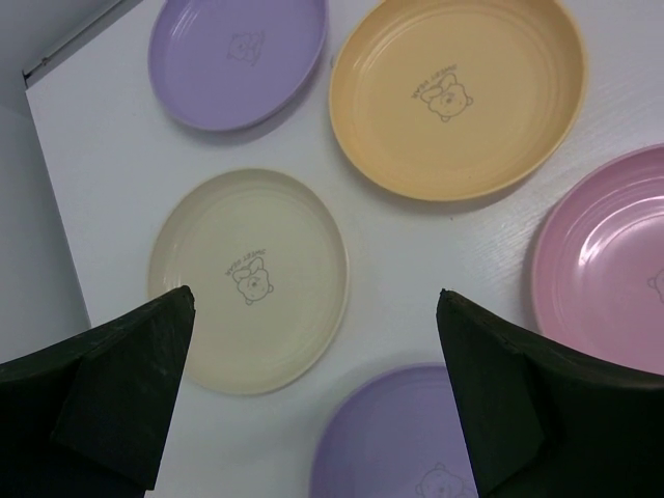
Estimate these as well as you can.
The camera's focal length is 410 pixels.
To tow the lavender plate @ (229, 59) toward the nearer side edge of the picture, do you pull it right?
no
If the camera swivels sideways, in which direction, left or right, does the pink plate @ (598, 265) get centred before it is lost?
right
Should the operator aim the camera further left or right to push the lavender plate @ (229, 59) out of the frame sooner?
right
